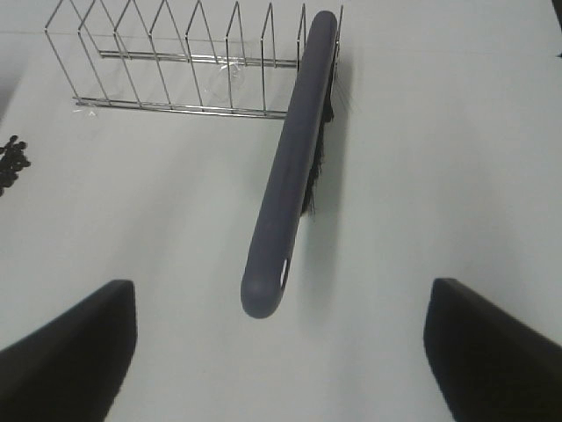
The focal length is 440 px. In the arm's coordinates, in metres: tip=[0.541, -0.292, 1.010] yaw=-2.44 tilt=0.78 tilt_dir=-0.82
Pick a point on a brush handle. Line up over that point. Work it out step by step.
Brush handle: at (294, 168)
Spot straight below the gripper: (288, 366)
Gap right in the image ≈ 0.007 m
Gap up in the image ≈ 0.132 m
Image right, in the arm's axes = (cos(yaw), sin(yaw)) = (cos(-2.44), sin(-2.44)) = (-0.764, -0.645)
Image up, in the arm's axes = (-sin(yaw), cos(yaw)) = (0.645, -0.764)
Move = gap right × image right + gap up × image up = 0.007 × (-0.764, -0.645) + 0.132 × (0.645, -0.764) = (0.080, -0.105) m
Goal = tip + move = (0.541, -0.292) + (0.080, -0.105) = (0.621, -0.397) m
Distance to move = √(0.080² + (-0.105)²) = 0.132 m
Lined up already (within 0.02 m)? 0.132 ≥ 0.02, so no
